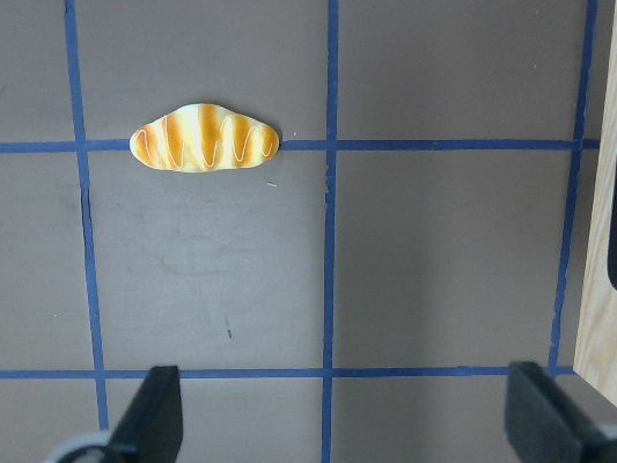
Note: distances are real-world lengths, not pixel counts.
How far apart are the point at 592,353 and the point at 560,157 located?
0.209m

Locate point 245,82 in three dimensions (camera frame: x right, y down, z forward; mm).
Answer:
(-58, -139, 509)

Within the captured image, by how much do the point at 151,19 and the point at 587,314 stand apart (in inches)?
17.59

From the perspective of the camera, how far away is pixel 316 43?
1.652 feet

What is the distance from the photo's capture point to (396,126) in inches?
20.51

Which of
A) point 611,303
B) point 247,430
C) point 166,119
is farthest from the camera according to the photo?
point 247,430

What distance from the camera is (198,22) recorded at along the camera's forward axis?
1.630ft

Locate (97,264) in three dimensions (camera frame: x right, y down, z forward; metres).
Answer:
(-0.211, 0.033, 0.541)

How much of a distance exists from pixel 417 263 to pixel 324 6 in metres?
0.261

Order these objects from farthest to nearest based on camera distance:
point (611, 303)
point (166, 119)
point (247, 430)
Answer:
point (247, 430)
point (166, 119)
point (611, 303)

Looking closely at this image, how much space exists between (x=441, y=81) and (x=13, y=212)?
43.2 cm

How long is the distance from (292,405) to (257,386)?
44 millimetres

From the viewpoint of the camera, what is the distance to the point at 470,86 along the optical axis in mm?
515

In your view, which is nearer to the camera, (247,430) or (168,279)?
(168,279)

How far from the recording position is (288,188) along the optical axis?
20.87 inches

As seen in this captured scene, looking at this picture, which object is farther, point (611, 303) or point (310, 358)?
point (310, 358)

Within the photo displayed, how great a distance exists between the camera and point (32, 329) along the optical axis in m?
0.552

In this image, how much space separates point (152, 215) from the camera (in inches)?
20.94

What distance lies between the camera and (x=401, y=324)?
563mm

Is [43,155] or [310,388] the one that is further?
[310,388]

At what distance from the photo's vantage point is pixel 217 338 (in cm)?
56.0

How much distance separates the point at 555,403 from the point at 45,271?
52.8 cm

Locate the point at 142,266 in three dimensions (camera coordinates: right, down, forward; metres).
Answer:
(-0.166, 0.036, 0.542)
